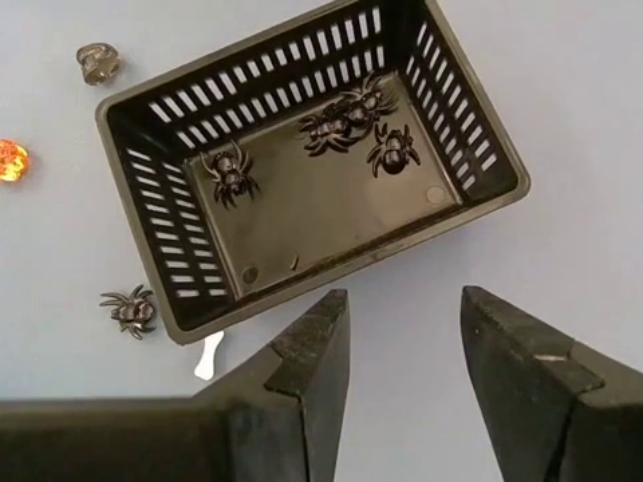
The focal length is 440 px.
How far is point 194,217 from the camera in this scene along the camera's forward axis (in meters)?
0.229

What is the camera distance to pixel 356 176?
230 millimetres

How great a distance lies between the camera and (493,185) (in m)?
0.181

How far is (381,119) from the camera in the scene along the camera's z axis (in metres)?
0.232

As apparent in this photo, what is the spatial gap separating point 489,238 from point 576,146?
6.8cm

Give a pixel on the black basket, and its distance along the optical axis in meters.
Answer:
(478, 147), 0.186 meters

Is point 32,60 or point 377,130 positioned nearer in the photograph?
point 377,130

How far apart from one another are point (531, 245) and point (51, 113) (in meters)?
0.278

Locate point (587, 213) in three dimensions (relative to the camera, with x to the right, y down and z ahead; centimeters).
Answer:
(13.6, -1.4, 21.1)

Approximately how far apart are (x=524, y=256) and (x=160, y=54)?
0.233 m

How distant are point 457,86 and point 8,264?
0.253 metres

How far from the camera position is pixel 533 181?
218mm

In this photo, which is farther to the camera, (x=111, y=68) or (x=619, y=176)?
(x=111, y=68)

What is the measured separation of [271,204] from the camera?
0.235 m

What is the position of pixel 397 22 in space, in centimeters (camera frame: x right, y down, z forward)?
(3.6, -10.4, 20.4)

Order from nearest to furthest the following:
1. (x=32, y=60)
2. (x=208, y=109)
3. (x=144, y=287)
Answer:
(x=208, y=109)
(x=144, y=287)
(x=32, y=60)

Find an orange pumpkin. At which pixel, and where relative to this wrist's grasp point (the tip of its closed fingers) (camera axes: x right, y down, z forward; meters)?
[2, 159], offset (-0.195, -0.063, 0.147)

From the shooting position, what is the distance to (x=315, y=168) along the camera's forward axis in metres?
0.234

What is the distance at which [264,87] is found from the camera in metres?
0.217
